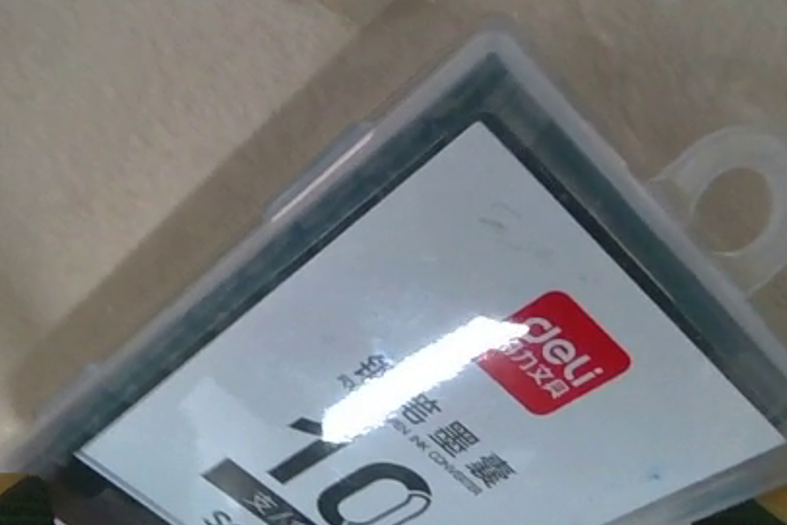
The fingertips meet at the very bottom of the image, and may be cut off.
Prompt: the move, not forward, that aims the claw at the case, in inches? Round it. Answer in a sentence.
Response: You'd go 0 inches to the right and 1 inch up.

